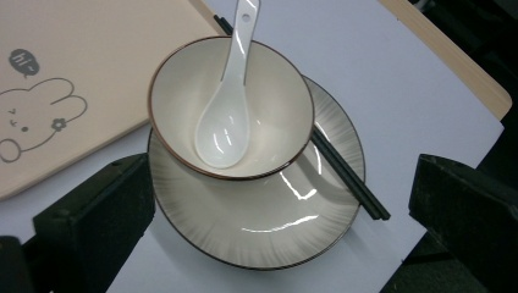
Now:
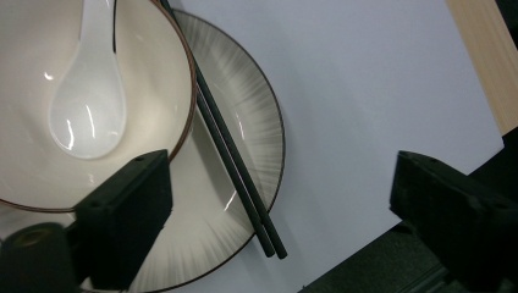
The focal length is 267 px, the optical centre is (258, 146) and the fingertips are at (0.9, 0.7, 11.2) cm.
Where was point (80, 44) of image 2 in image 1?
[221, 83]
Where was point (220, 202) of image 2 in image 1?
[320, 194]
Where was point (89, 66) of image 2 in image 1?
[225, 99]
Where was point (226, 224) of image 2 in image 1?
[332, 208]
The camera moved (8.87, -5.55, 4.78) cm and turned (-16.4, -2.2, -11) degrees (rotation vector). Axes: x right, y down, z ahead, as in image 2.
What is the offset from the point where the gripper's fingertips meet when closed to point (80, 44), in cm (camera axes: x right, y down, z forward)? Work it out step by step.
Match in image 1: (221, 83)
Lens distortion: small
Corrected for the turn = (221, 83) rotated by (16.4, 2.2, 11) degrees = (250, -11)
Disparity in x = 250 - 80 = 170 px
Pixels from centre = 250 - 258 = -8 px
Depth = (focal length × move right - pixels from centre × move ahead) / disparity = (267 × 8.87 - (-8) × 4.78) / 170 = (2368.29 - (-38.24)) / 170 = 2406.53 / 170 = 14.2 cm
Right of the camera ≈ -9.6 cm
Down from the camera ≈ -5.5 cm
From the fingertips = (right, down, depth) - fingertips = (-9.6, -5.5, 14.2) - (0.9, 0.7, 11.2) = (-10.5, -6.2, 3.0) cm
Between the fingers? no
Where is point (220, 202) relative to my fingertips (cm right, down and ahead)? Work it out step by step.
Match in image 1: (320, 194)
Lens distortion: small
Corrected for the turn = (320, 194) rotated by (16.4, 2.2, 11) degrees = (327, 129)
Disparity in x = 327 - 220 = 107 px
Pixels from centre = 327 - 258 = 69 px
Depth = (focal length × move right - pixels from centre × move ahead) / disparity = (267 × 8.87 - 69 × 4.78) / 107 = (2368.29 - 329.82) / 107 = 2038.47 / 107 = 19.1 cm
Right of the camera = (x - centre x) × depth / focal length = (220 - 258) × 19.1 / 267 = -2.7 cm
Down from the camera = (y - centre y) × depth / focal length = (202 - 146) × 19.1 / 267 = 4.0 cm
From the fingertips = (right, down, depth) - fingertips = (-2.7, 4.0, 19.1) - (0.9, 0.7, 11.2) = (-3.6, 3.3, 7.9) cm
Between the fingers? no
